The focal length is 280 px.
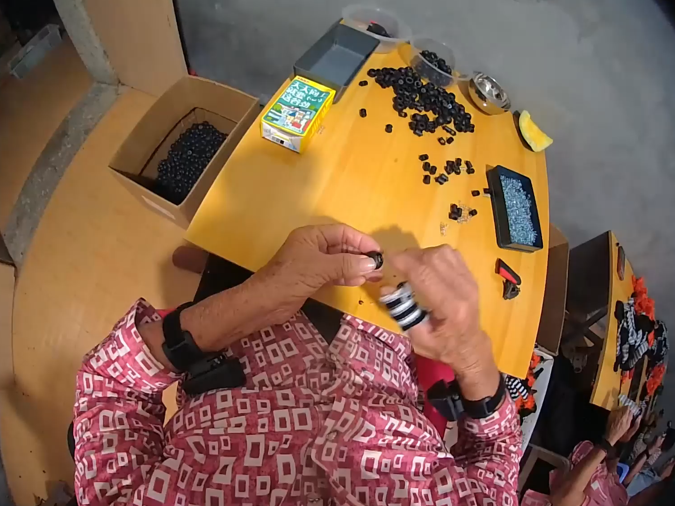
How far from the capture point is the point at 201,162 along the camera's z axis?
0.770 m

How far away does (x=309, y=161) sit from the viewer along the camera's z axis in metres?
0.362

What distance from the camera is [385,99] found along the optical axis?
16.61 inches

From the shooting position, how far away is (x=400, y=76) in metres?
0.428

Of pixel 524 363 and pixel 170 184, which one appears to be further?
pixel 170 184

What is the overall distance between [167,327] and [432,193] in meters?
0.389

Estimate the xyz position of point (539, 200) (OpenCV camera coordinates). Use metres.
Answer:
(0.452, -0.119, 0.486)

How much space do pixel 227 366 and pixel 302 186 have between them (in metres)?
0.237

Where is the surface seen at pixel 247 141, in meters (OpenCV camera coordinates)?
(-0.120, -0.152, 0.341)

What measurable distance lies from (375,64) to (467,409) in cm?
58.0

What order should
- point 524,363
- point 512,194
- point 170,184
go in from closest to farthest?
point 524,363, point 512,194, point 170,184

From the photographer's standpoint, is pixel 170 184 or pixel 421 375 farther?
pixel 170 184

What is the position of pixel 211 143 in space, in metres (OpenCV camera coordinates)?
(-0.404, -0.360, 0.787)

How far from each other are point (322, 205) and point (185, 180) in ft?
2.064

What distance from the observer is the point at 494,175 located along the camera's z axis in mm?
425

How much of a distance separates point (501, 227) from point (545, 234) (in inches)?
7.04

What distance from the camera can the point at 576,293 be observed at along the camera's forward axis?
3.597 feet

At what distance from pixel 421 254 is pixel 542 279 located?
37.9 cm

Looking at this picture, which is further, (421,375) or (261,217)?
(421,375)

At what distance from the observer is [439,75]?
465 millimetres

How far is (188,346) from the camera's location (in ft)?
0.721

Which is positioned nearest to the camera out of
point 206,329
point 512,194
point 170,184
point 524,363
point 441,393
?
point 206,329

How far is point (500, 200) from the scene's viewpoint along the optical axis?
410 mm
